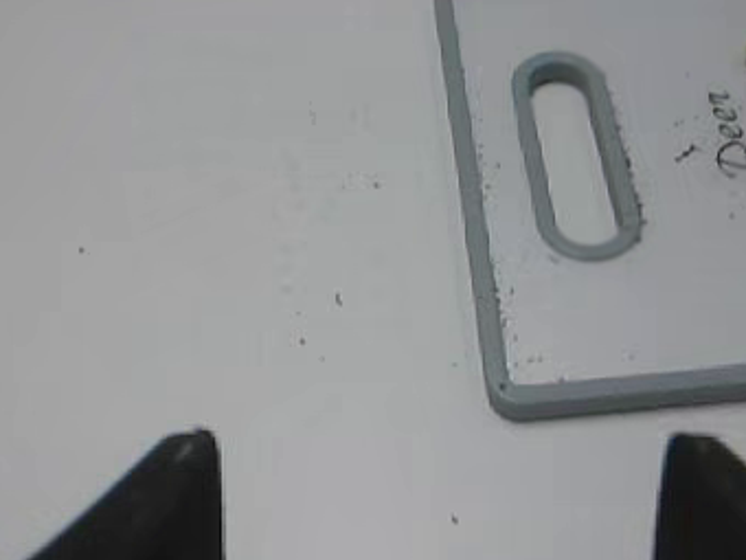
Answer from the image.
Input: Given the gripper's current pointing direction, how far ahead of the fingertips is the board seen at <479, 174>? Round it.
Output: about 32 centimetres
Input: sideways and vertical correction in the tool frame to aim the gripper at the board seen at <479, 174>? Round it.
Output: right: 2 centimetres; down: 6 centimetres
